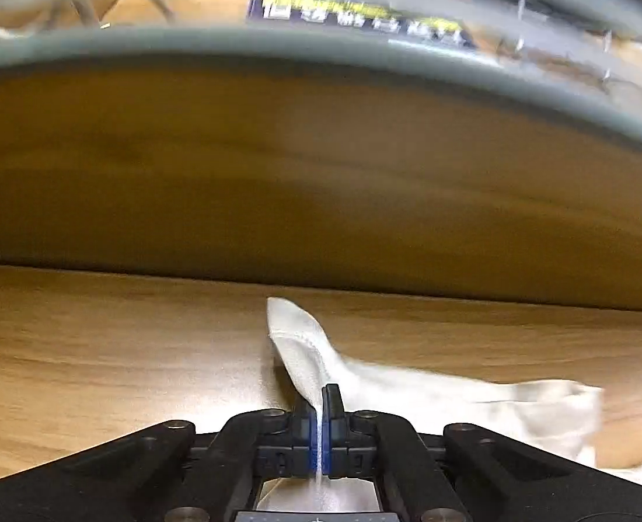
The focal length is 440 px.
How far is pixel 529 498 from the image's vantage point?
0.192 feet

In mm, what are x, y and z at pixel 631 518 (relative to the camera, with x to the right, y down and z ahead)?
(51, 41, 48)

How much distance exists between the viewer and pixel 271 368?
18.3 cm

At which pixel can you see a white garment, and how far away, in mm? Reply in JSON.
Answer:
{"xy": [439, 395], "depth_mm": 172}

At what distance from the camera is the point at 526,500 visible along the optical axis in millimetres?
58

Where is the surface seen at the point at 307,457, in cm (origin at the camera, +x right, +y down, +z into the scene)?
(-0.3, 4.6, 9.5)

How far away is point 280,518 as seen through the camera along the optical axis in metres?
0.059

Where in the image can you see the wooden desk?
(89, 359)

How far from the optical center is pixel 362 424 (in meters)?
0.101

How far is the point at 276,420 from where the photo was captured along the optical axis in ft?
0.333

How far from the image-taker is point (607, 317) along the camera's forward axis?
224 mm

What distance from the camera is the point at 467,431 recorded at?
8.9cm
